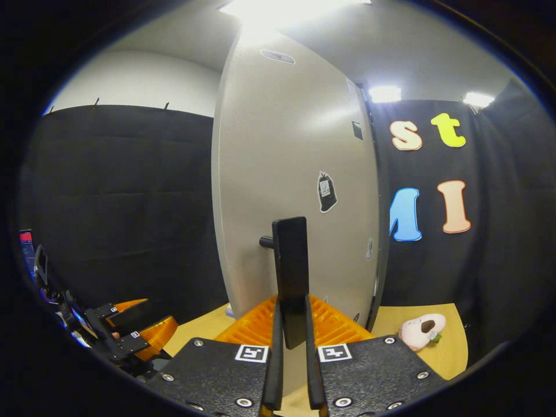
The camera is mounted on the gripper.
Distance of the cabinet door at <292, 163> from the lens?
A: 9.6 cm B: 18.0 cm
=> B: 18.0 cm
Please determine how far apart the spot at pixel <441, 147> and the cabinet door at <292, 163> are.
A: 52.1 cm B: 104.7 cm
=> B: 104.7 cm
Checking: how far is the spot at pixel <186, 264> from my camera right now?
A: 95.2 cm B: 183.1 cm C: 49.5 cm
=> A: 95.2 cm
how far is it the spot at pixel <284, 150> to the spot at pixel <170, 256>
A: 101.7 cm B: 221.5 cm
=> A: 101.7 cm
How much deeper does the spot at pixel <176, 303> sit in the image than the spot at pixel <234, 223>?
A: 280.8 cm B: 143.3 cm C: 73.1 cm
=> C: 73.1 cm
